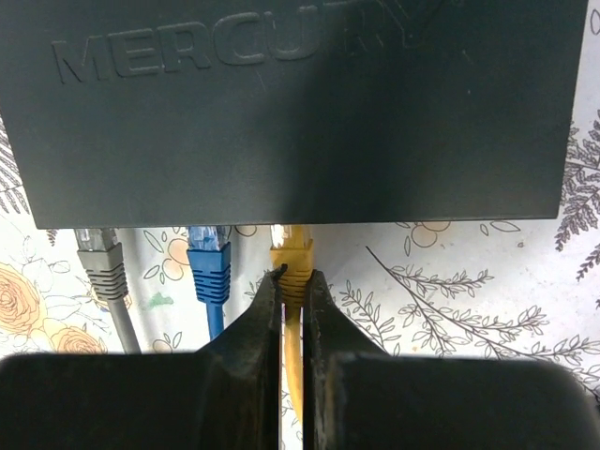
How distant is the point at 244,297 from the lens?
6.34 inches

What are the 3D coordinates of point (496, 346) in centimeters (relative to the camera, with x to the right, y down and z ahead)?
(7.2, 4.5, 14.8)

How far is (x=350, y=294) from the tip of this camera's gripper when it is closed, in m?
0.022

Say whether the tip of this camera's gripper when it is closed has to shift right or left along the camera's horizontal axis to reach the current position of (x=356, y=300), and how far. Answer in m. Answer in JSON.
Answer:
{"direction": "right", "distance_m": 0.024}

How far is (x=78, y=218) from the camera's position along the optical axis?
12.4 centimetres

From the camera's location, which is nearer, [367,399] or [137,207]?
[367,399]

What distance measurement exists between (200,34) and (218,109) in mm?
18

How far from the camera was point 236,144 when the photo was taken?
0.109 metres

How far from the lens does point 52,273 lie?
176 millimetres

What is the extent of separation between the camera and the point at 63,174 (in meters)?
0.119

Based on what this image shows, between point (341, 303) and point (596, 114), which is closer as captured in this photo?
point (596, 114)

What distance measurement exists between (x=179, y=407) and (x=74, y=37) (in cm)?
10.9

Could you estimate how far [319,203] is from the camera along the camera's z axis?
0.112 meters

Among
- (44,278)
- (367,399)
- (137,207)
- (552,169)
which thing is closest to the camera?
(367,399)

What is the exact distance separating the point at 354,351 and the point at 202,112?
71mm

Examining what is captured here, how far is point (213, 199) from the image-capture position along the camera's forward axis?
0.379 ft

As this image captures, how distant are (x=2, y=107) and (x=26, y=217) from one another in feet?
0.228

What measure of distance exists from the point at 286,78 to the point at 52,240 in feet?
0.425

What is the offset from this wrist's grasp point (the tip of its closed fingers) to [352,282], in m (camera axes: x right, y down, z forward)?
(0.022, 0.001, 0.001)

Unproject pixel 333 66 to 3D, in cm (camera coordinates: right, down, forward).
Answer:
(0.8, -3.9, 9.9)

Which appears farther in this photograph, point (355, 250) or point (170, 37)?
point (355, 250)

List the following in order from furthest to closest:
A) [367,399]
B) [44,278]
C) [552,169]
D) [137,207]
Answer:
[44,278], [137,207], [552,169], [367,399]

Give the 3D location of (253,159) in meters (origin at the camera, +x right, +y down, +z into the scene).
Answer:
(-0.013, -0.018, 0.110)

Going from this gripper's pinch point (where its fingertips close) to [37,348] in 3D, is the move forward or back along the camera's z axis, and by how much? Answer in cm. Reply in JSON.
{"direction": "forward", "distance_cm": 4.6}

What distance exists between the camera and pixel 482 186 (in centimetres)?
10.4

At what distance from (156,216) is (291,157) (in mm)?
45

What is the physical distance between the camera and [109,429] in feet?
0.100
